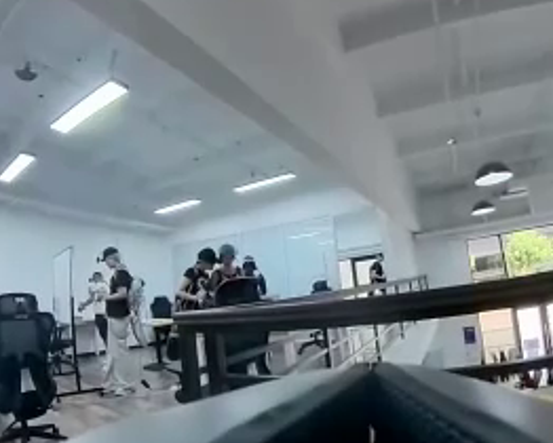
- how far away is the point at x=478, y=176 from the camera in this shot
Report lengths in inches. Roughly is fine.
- approximately 142 inches
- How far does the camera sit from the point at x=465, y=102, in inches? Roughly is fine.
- approximately 162 inches
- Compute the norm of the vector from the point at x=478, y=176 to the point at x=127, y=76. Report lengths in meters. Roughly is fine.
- approximately 4.59 meters
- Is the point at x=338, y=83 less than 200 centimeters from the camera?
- no
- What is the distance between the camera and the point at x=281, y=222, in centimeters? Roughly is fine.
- approximately 620 centimeters
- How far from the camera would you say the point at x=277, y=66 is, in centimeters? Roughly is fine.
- approximately 201 centimeters
